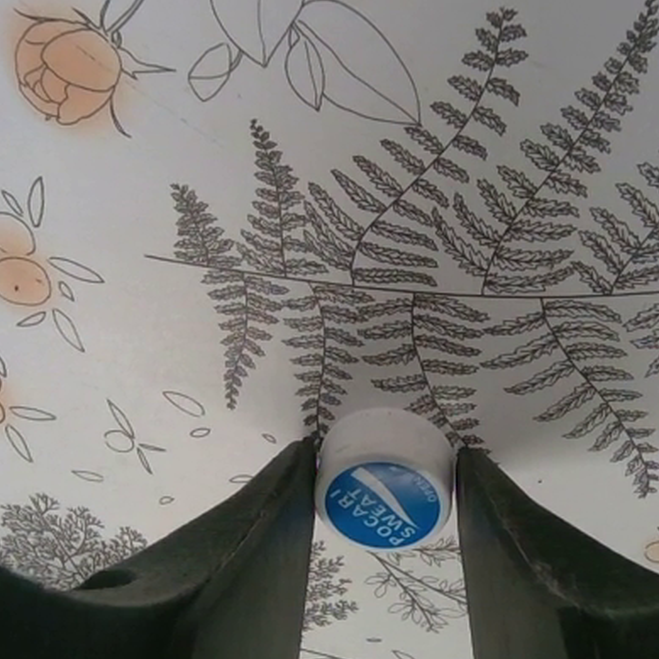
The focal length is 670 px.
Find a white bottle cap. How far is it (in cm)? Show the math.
Location: (383, 487)
Opposite edges: (379, 549), (389, 409)
Span in the image = √((389 - 379)² + (549 - 409)²) = 140 px
True span ≈ 3.1 cm
Depth = focal length · true span / span in the image = 670 · 3.1 / 140 = 14.8 cm
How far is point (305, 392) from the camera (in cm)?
14.4
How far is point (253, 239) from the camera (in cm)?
12.7
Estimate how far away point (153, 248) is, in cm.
12.9
